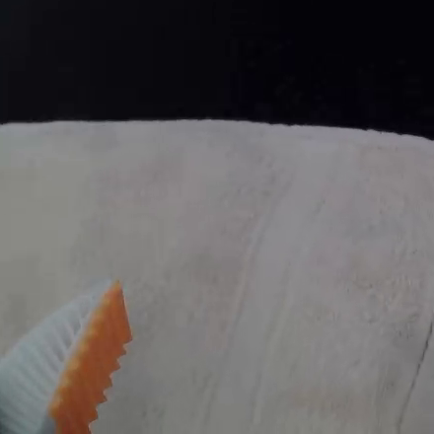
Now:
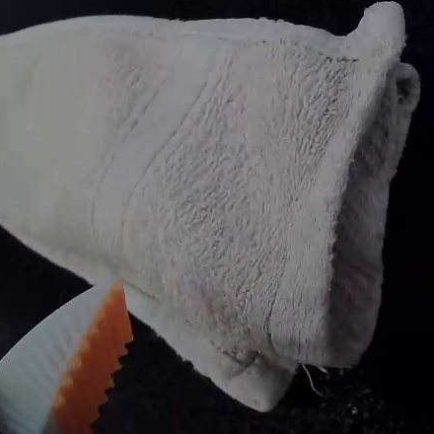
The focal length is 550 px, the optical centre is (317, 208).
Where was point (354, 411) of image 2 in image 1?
out of view
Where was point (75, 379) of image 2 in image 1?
on the gripper
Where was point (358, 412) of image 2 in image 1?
out of view
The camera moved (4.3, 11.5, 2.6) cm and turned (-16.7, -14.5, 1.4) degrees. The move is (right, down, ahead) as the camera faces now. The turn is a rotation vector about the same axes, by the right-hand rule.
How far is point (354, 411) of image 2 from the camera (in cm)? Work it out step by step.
In image 1: out of view, so can't triangulate
Estimated depth ≈ 13.2 cm
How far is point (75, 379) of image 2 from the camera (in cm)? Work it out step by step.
In image 1: it moves with the camera, so can't triangulate
Estimated depth ≈ 8.9 cm
